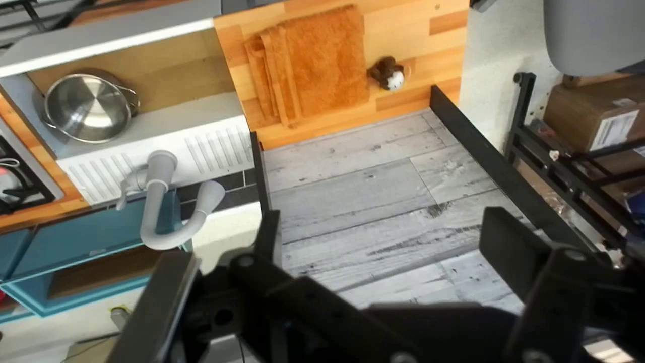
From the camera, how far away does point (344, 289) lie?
16.99 inches

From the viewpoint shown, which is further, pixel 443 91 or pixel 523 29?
pixel 523 29

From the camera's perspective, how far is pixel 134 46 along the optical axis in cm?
60.3

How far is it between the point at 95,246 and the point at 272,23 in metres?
0.427

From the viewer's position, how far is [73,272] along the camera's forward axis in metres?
0.617

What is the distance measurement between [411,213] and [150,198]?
39.3 centimetres

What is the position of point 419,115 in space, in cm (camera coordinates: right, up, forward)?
(18.0, 12.2, 68.3)

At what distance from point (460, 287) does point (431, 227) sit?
9.0cm

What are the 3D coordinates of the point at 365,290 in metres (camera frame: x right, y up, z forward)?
(0.050, -0.125, 0.427)

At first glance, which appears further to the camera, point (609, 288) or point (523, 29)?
point (523, 29)

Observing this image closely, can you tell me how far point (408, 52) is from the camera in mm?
615

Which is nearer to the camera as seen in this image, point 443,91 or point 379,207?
point 379,207

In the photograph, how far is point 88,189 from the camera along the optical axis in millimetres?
658

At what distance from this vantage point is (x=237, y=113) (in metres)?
0.639

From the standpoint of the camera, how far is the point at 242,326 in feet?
0.376

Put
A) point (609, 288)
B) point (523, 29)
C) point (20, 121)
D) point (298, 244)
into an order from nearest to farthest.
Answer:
1. point (609, 288)
2. point (298, 244)
3. point (20, 121)
4. point (523, 29)

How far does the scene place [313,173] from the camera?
60.8 cm

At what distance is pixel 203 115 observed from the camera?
656 millimetres

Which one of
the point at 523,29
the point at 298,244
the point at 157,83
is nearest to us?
the point at 298,244

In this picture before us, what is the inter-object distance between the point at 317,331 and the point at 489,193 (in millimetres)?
486

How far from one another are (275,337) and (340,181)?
48.7 cm

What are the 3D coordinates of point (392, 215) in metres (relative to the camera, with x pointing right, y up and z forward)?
(0.096, -0.046, 0.505)

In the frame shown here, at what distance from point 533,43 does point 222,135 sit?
1.095 m
